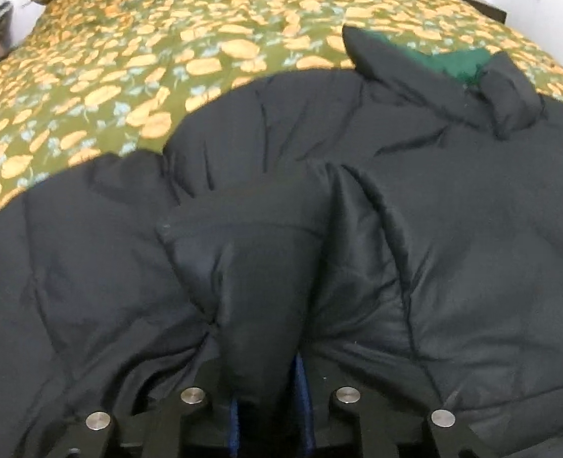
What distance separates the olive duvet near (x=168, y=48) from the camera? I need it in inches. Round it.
14 in

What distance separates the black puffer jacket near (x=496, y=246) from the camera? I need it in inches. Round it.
5 in

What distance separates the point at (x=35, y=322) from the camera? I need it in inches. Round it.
4 in

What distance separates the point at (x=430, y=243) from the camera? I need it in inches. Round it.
5 in

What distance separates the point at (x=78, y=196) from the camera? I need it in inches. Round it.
6 in

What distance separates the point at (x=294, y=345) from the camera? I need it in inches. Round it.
4 in

